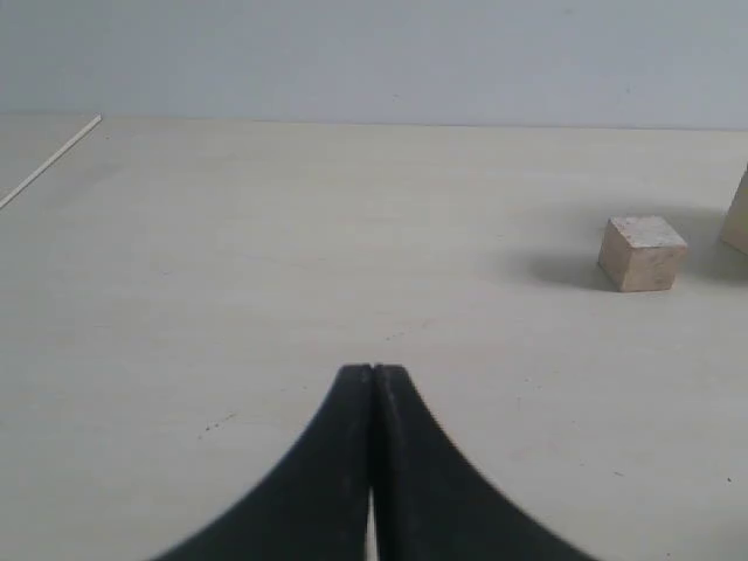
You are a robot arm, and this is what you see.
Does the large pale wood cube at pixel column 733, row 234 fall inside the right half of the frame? Yes
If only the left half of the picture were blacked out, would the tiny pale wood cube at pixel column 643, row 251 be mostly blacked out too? No
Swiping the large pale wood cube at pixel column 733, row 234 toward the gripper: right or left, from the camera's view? Left
